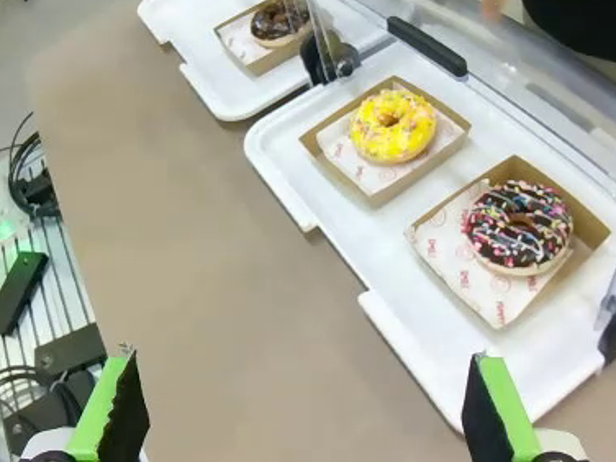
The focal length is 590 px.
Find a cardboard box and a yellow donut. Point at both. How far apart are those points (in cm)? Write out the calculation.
Cardboard box: pixel (426, 163), depth ≈ 59.2 cm
Yellow donut: pixel (394, 122), depth ≈ 63.7 cm
Offset across the image ≈ 5.4 cm
Depth offset = 63.7 - 59.2 = 4.5 cm
Total distance = √(offset across the image² + depth offset²) = √(5.4² + 4.5²) = 7.0 cm
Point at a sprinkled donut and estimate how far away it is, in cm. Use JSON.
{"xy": [518, 228], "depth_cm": 48.5}
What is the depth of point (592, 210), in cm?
50.1
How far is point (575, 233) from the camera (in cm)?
47.6
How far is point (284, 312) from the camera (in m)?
0.562
